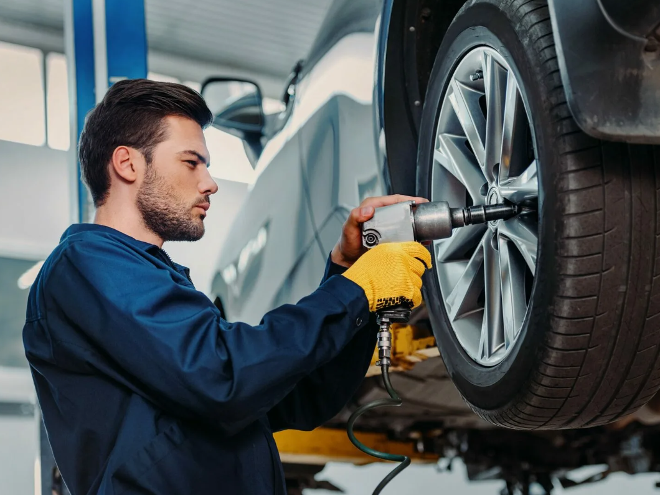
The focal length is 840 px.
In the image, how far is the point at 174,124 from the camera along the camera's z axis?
1684 mm

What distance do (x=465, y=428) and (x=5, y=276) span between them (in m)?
6.29

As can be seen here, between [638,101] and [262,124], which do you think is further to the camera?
[262,124]

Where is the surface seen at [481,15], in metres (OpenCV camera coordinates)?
(0.28, -0.43, 1.54)

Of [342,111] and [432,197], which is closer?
[432,197]

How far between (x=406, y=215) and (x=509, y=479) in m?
2.52

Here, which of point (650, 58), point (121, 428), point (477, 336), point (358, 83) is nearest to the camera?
point (650, 58)

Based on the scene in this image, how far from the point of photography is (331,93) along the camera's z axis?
2.25m

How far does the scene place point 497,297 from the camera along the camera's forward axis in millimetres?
1584

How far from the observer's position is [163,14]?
8.58m

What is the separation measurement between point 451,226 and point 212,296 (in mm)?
2400

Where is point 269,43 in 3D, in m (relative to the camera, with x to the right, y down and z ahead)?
(-0.67, -2.24, 9.21)

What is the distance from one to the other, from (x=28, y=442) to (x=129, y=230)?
6.93 meters

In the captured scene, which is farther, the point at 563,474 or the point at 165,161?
the point at 563,474

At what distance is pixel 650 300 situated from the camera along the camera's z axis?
4.39ft

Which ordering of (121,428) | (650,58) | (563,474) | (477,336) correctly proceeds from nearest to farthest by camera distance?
(650,58) < (121,428) < (477,336) < (563,474)

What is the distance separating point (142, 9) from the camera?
13.1ft

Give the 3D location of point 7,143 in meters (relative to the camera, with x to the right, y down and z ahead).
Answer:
(-3.38, -1.09, 8.84)

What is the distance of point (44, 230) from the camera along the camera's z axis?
8.84 m

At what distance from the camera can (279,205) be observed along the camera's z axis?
106 inches

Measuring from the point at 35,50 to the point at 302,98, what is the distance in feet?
23.8

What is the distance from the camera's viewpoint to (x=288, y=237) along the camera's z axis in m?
2.59

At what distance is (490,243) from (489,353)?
0.21 metres
